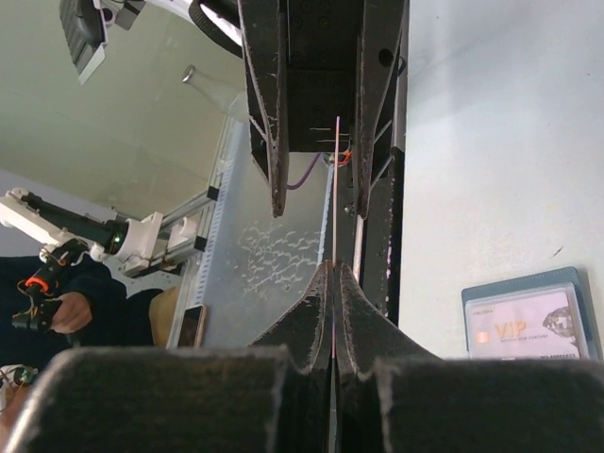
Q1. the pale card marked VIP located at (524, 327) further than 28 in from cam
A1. No

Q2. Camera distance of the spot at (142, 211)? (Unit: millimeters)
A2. Approx. 2139 mm

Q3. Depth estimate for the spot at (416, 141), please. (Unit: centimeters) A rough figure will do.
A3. Approx. 51 cm

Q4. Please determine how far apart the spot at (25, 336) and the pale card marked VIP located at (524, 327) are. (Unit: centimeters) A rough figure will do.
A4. Approx. 108 cm

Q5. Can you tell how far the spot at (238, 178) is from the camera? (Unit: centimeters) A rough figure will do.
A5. Approx. 89 cm

